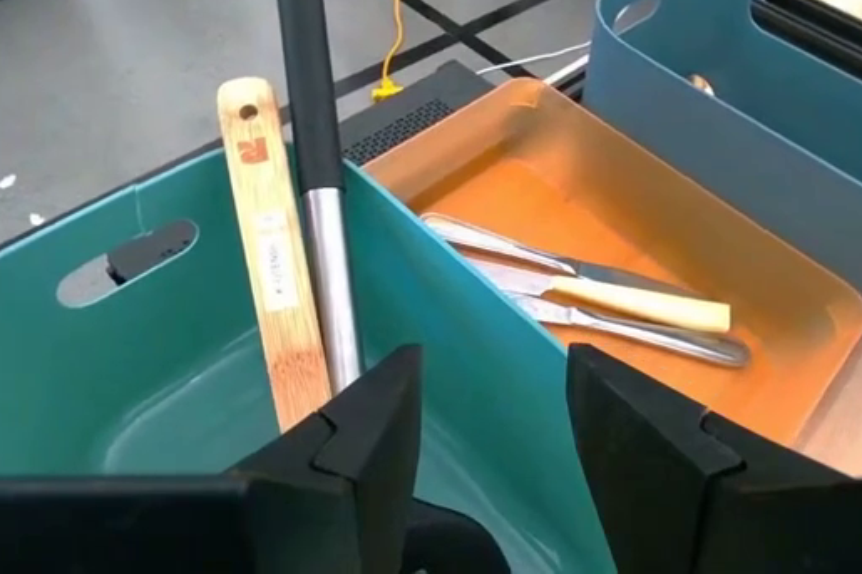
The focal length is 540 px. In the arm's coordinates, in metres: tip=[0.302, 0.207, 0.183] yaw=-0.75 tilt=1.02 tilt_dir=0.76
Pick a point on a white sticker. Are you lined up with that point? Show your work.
White sticker: at (273, 238)
Where the gripper would land if lowered vertically: (448, 521)
Offset right in the picture ≈ -0.073 m
Offset up in the picture ≈ 0.090 m
Picture right, in the arm's axes = (cos(yaw), sin(yaw)) = (cos(-0.75), sin(-0.75)) = (0.732, -0.682)
Picture up, in the arm's axes = (-sin(yaw), cos(yaw)) = (0.682, 0.732)
Move = offset right · picture right + offset up · picture up = -0.073 · (0.732, -0.682) + 0.090 · (0.682, 0.732) = (0.008, 0.116) m
Goal = tip + move = (0.302, 0.207) + (0.008, 0.116) = (0.310, 0.323) m
Length of the move = √(0.008² + 0.116²) = 0.116 m
Lined up (within 0.02 m)? 0.116 ≥ 0.02, so no
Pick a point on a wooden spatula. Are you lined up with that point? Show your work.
Wooden spatula: at (255, 153)
Where the gripper would land if lowered vertically: (448, 521)
Offset right in the picture ≈ -0.084 m
Offset up in the picture ≈ 0.124 m
Picture right, in the arm's axes = (cos(yaw), sin(yaw)) = (cos(-0.75), sin(-0.75)) = (0.732, -0.682)
Picture up, in the arm's axes = (-sin(yaw), cos(yaw)) = (0.682, 0.732)
Move = offset right · picture right + offset up · picture up = -0.084 · (0.732, -0.682) + 0.124 · (0.682, 0.732) = (0.023, 0.148) m
Goal = tip + move = (0.302, 0.207) + (0.023, 0.148) = (0.325, 0.355) m
Length of the move = √(0.023² + 0.148²) = 0.150 m
Lined up (within 0.02 m)? 0.150 ≥ 0.02, so no
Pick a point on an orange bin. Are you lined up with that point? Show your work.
Orange bin: at (519, 166)
Where the gripper would land if lowered vertically: (448, 521)
Offset right in the picture ≈ 0.060 m
Offset up in the picture ≈ 0.269 m
Picture right, in the arm's axes = (cos(yaw), sin(yaw)) = (cos(-0.75), sin(-0.75)) = (0.732, -0.682)
Picture up, in the arm's axes = (-sin(yaw), cos(yaw)) = (0.682, 0.732)
Move = offset right · picture right + offset up · picture up = 0.060 · (0.732, -0.682) + 0.269 · (0.682, 0.732) = (0.227, 0.156) m
Goal = tip + move = (0.302, 0.207) + (0.227, 0.156) = (0.529, 0.363) m
Length of the move = √(0.227² + 0.156²) = 0.275 m
Lined up (within 0.02 m)? 0.275 ≥ 0.02, so no
